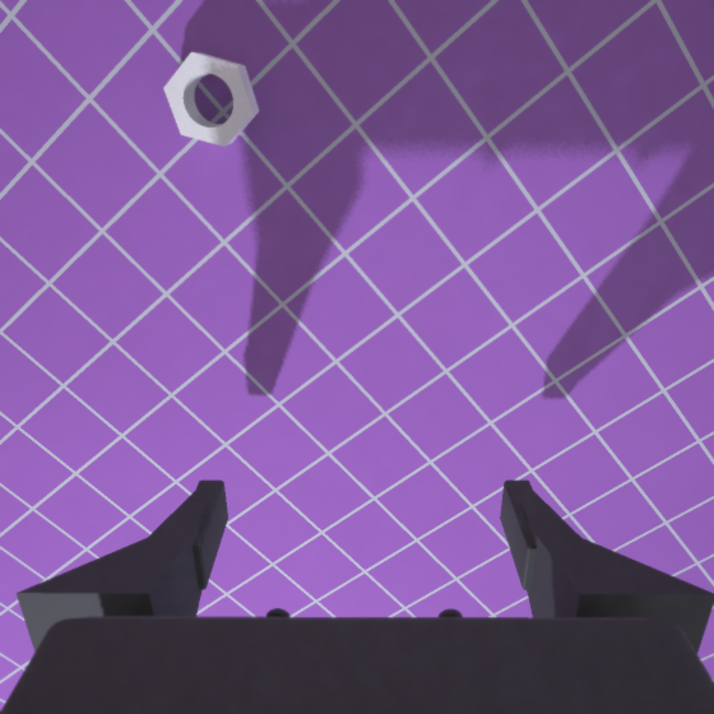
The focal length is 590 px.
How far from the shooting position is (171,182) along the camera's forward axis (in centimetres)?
16.5

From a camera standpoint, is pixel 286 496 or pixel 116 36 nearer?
pixel 116 36

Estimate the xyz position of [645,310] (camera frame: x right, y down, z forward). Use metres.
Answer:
(0.087, -0.014, 0.179)

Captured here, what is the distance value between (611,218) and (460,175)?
45mm

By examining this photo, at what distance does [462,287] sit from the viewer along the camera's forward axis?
17.7 centimetres

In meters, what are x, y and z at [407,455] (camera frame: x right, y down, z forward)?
(0.017, 0.034, 0.203)

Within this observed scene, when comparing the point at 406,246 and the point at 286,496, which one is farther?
the point at 286,496

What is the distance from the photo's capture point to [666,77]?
15.2 cm

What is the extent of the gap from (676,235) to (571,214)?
0.031 metres

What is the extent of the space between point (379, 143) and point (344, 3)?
0.034 meters

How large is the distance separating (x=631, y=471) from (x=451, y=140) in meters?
0.127

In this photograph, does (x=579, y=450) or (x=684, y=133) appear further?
(x=579, y=450)

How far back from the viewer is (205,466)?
207mm

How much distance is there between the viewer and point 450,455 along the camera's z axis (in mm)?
203

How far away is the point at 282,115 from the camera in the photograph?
157 mm

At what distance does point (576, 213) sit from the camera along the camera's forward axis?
0.548 ft

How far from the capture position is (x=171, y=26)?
14.9 centimetres
